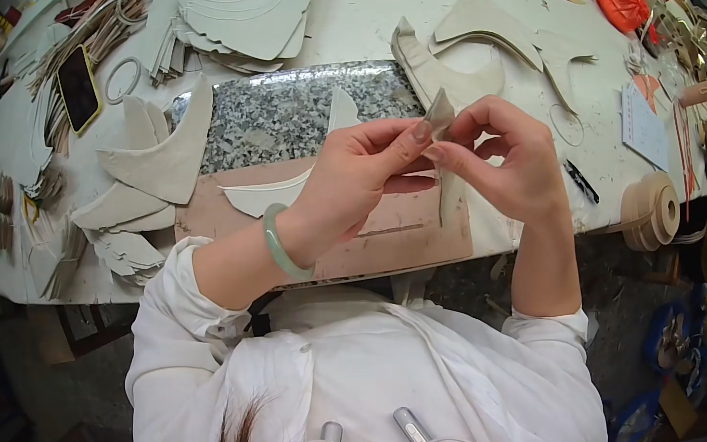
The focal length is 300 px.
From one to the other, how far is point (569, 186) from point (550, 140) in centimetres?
31.9

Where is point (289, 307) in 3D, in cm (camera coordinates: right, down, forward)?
(-9.0, 11.8, 39.2)

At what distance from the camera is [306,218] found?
215 mm

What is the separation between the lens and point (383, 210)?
35.5 cm

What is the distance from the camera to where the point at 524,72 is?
410mm

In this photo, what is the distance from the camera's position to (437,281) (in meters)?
1.115

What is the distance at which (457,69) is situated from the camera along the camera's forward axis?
0.363 metres

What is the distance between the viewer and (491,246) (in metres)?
0.383

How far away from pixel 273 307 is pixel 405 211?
0.224 meters

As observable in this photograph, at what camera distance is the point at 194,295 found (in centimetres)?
23.0

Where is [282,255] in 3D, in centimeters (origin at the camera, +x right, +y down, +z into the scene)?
(-5.4, 2.6, 21.9)

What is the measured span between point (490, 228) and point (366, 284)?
210 mm

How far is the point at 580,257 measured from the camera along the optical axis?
4.005 feet

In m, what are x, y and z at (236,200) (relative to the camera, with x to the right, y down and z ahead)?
(-0.142, -0.024, 0.340)

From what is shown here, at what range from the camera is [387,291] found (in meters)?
0.464

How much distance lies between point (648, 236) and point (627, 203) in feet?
0.262

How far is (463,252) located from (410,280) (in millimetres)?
124
